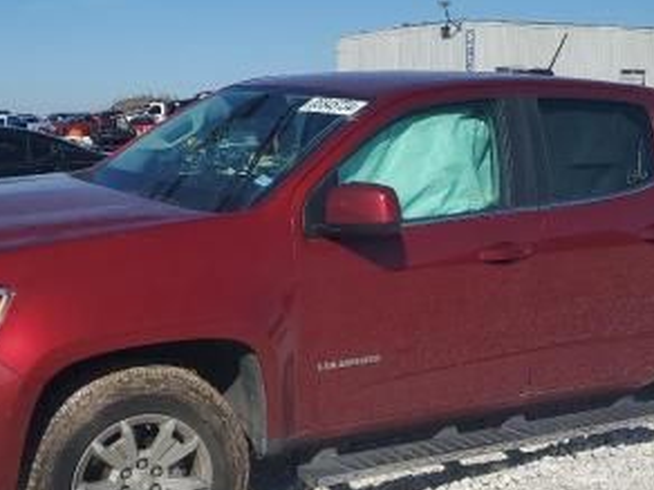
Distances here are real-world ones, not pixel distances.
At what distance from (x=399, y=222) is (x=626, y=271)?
4.58ft

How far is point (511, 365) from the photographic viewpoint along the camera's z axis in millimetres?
4189

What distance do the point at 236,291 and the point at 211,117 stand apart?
142 cm

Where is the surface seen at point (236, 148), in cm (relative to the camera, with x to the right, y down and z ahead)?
(-38, -40, 425)

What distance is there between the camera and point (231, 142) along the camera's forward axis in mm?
4319

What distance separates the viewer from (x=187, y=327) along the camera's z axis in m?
3.42

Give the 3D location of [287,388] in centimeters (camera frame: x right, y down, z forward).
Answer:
(-14, 53, 366)

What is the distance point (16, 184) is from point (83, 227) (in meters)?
1.15

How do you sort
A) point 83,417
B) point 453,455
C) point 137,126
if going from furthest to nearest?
point 137,126
point 453,455
point 83,417

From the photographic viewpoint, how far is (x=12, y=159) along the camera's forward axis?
432 inches

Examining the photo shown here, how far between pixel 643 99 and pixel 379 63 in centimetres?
3173

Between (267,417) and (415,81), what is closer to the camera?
(267,417)

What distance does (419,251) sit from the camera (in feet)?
12.8

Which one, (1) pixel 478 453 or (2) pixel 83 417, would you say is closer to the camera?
(2) pixel 83 417

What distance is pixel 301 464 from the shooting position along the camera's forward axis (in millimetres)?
4142

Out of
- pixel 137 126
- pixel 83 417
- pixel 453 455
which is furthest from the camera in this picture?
pixel 137 126

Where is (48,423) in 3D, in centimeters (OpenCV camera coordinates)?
(-95, 61, 335)

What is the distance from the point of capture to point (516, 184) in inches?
167

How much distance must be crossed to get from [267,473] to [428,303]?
129cm

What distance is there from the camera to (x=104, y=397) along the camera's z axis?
3.35 meters

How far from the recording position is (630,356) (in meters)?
4.57

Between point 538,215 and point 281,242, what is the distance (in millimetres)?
1201

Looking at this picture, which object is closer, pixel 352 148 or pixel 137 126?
pixel 352 148
